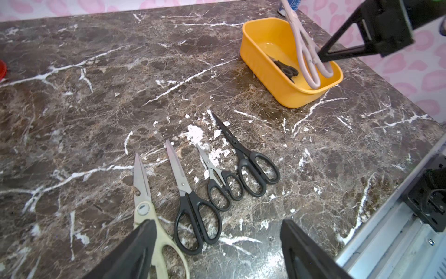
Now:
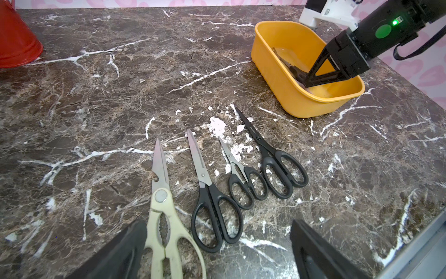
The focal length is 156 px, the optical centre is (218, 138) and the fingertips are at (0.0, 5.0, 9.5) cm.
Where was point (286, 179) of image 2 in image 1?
[260, 178]
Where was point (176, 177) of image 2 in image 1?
[158, 189]
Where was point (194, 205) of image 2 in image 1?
[176, 213]
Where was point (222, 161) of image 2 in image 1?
[201, 167]
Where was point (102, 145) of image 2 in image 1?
[81, 166]
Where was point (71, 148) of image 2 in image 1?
[50, 173]
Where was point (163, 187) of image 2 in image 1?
[145, 201]
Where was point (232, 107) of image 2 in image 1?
[209, 113]
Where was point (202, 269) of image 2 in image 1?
[186, 270]
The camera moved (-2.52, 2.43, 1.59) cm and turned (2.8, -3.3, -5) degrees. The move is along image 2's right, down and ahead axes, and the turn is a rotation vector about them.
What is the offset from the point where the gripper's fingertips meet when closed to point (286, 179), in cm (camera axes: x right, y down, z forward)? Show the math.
Same point in image 1: (260, 178)
Lens distortion: small
Without the rotation = (260, 178) rotated by (-2.8, 3.3, 5) degrees = (266, 191)
Disparity in x = 266 - 286 = -20 px
Pixels from centre = 266 - 218 = 48 px
Depth = (focal length * move right - pixels from centre * move ahead) / disparity = (156 * (-2.52) - 48 * 1.59) / (-20) = (-393.12 - 76.32) / (-20) = -469.44 / (-20) = 23.5 cm
Right of the camera ≈ 10.2 cm
Down from the camera ≈ 5.7 cm
Offset = (right, down, depth) - fingertips = (10.2, 5.7, 23.5) - (0.0, 5.0, 9.5) = (10.2, 0.7, 14.0) cm
If I closed now, would that point be between the fingertips? no
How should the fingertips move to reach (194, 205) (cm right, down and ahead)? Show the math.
Same point in image 1: (176, 213)
Lens distortion: small
Without the rotation = (176, 213) rotated by (-2.8, 3.3, 5) degrees = (178, 218)
Disparity in x = 178 - 194 = -16 px
Pixels from centre = 178 - 218 = -40 px
Depth = (focal length * move right - pixels from centre * move ahead) / disparity = (156 * (-2.52) - (-40) * 1.59) / (-16) = (-393.12 - (-63.6)) / (-16) = -329.52 / (-16) = 20.6 cm
Right of the camera ≈ -3.1 cm
Down from the camera ≈ 8.3 cm
Offset = (right, down, depth) - fingertips = (-3.1, 8.3, 20.6) - (0.0, 5.0, 9.5) = (-3.1, 3.3, 11.1) cm
If I closed now, would that point be between the fingertips? no
